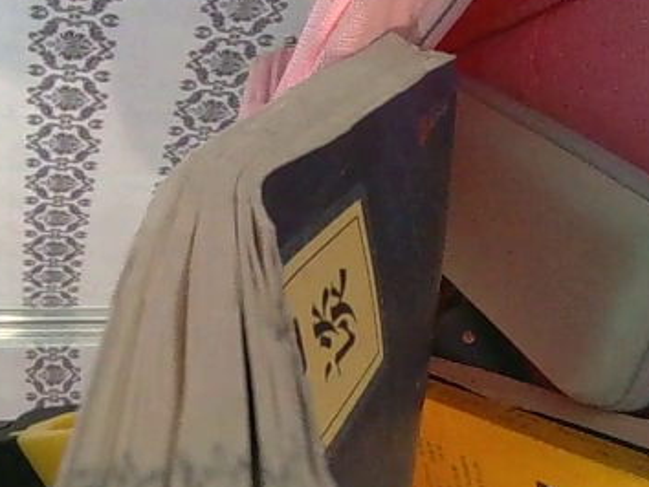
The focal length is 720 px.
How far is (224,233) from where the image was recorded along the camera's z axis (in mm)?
86

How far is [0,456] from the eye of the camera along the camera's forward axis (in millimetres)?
162

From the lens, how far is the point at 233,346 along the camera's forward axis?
7.5 centimetres

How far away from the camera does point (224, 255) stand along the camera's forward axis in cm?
8.4

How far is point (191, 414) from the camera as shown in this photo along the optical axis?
0.070 m

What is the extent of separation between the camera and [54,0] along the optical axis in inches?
21.69

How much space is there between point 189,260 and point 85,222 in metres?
0.745

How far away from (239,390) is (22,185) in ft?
2.333

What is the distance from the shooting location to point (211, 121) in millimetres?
696

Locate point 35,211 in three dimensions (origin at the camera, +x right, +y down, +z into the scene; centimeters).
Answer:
(-31.0, -3.5, 74.9)

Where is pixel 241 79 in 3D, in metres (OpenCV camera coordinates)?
(-0.077, -0.147, 0.660)

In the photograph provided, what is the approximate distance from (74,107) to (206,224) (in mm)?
608

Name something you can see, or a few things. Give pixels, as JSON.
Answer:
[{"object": "pale grey padded case", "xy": [585, 277]}, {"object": "thick dark blue paperback book", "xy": [374, 222]}]

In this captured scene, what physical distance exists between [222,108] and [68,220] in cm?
22.9

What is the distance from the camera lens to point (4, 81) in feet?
1.977
